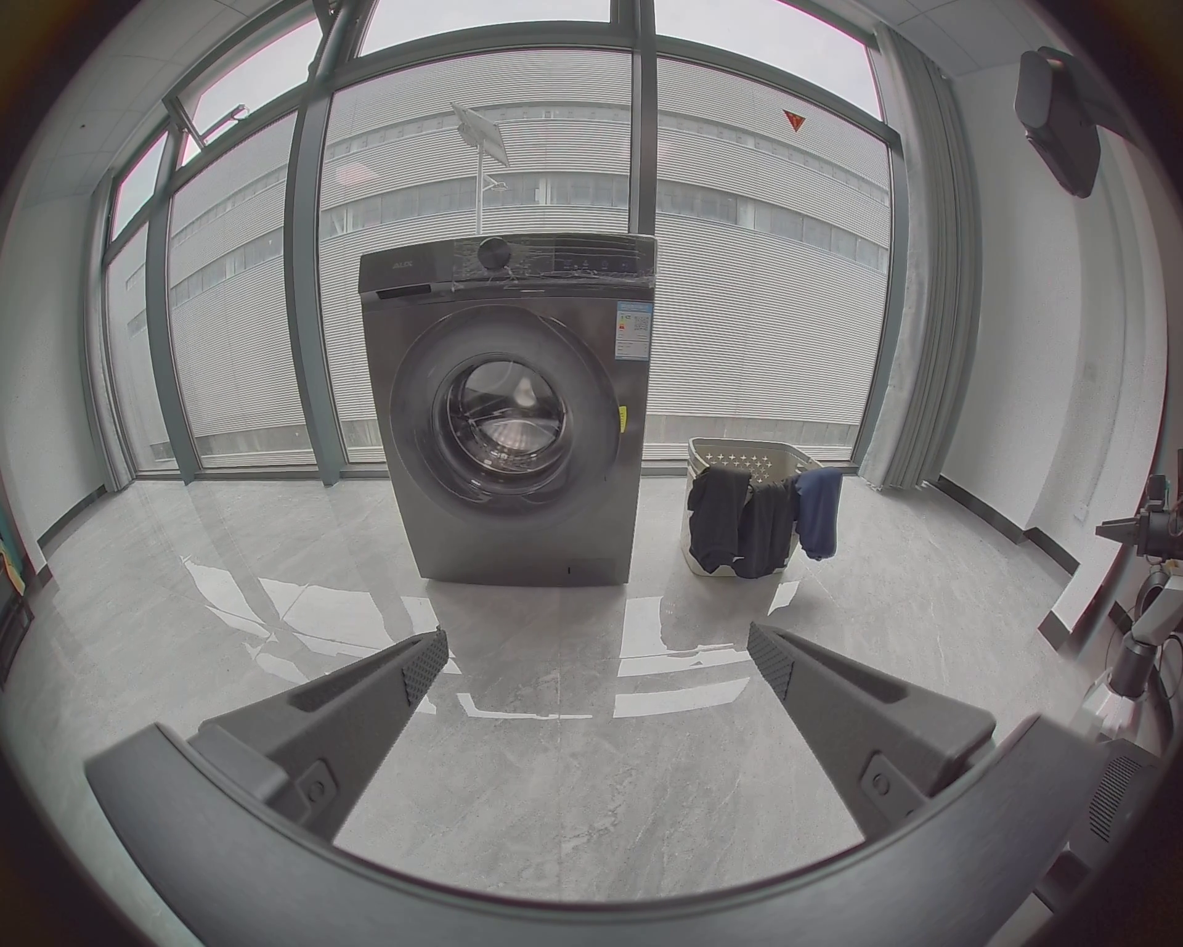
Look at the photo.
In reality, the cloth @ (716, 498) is twelve centimetres wide.
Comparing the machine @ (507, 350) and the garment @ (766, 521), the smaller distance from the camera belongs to the machine.
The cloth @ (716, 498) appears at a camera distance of seventy-three centimetres.
